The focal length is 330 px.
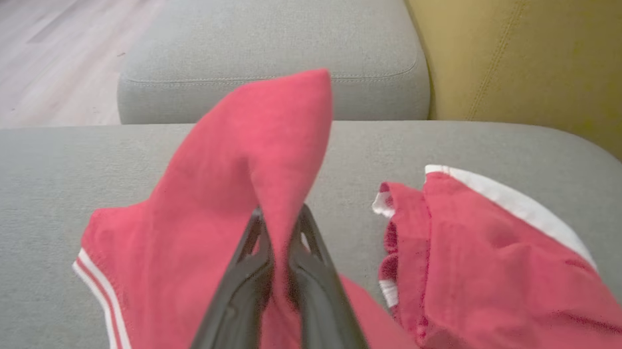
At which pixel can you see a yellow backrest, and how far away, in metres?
[548,22], 0.400 metres

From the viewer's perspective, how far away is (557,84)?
1.451 ft

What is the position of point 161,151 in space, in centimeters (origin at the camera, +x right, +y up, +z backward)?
(-17.2, 2.7, -36.4)

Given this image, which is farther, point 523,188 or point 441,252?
point 523,188

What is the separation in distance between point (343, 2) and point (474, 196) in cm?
54.8

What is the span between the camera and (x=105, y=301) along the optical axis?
0.191m

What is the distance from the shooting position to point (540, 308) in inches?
7.82

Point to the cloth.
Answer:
(250, 181)

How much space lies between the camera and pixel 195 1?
0.697 m

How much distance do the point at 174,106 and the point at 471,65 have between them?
46.8cm

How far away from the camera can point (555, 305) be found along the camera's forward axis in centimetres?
19.9

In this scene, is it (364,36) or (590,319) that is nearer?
(590,319)

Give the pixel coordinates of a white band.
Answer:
(518, 202)

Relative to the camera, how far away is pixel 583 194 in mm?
336

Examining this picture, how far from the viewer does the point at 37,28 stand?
1546 millimetres

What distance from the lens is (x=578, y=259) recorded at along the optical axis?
227 millimetres

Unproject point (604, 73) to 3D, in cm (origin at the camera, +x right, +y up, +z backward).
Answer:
(35.7, 12.3, -42.5)

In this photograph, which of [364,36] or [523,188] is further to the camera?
[364,36]

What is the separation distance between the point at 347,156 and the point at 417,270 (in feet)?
0.579

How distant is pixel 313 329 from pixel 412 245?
0.150m
